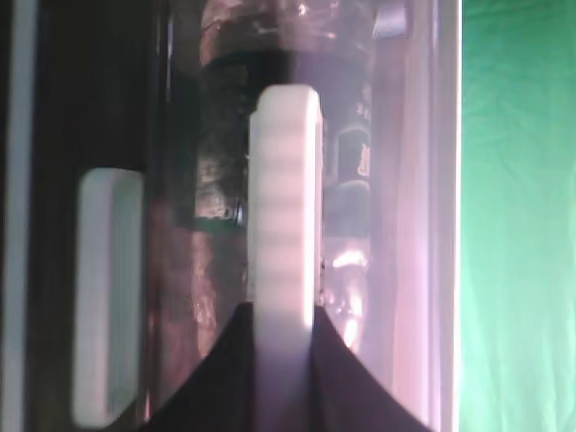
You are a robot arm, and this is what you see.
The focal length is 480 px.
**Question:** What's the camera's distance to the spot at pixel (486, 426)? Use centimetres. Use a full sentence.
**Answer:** The estimated depth of the spot at pixel (486, 426) from the camera is 40.5 centimetres.

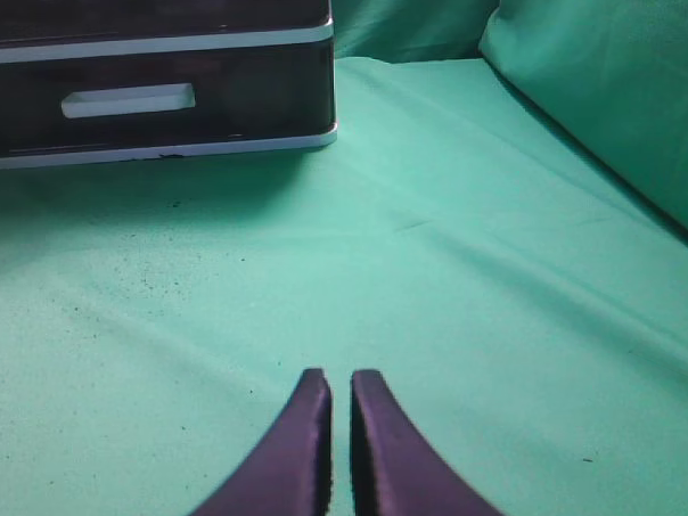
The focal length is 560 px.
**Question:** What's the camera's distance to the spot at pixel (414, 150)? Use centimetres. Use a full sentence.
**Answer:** The estimated depth of the spot at pixel (414, 150) from the camera is 48.8 centimetres.

